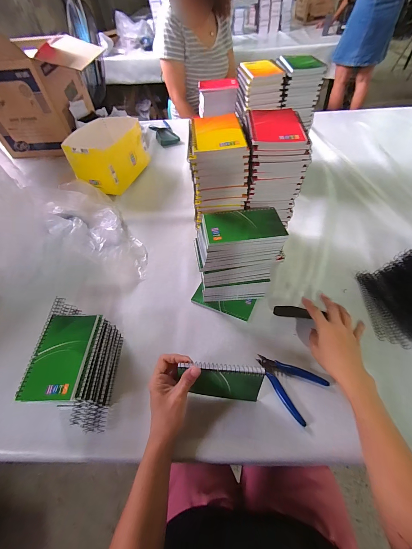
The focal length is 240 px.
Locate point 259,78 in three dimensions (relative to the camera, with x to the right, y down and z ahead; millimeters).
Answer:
(125, -462, 558)

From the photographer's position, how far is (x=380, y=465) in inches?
11.58

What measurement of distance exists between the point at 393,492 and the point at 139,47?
9.092ft

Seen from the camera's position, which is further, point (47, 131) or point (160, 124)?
point (160, 124)

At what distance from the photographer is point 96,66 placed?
1340 mm

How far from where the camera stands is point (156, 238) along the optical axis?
66.0 centimetres

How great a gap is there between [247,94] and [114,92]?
6.198 ft

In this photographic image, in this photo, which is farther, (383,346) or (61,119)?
(61,119)

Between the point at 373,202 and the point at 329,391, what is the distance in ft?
1.84

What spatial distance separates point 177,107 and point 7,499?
1.79 metres

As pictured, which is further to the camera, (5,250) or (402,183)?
(402,183)

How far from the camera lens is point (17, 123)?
827 mm

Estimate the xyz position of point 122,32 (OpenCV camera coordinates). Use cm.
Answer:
(-65.0, -188.6, 184.5)

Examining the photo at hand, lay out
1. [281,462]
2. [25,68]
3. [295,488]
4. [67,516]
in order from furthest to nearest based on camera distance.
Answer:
[67,516] > [25,68] > [295,488] > [281,462]

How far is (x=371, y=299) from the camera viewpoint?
1.637 feet

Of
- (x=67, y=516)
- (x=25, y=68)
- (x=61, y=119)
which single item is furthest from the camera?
(x=67, y=516)

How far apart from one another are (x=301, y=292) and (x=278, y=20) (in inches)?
104.03

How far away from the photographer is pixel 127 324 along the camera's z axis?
0.49 metres

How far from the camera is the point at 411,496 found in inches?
10.46

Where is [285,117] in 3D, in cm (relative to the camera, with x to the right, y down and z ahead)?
(13.8, -27.2, 41.1)

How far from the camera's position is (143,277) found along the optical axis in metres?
0.57

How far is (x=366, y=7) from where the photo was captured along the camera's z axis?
57.80 inches

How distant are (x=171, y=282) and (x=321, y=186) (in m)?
0.52
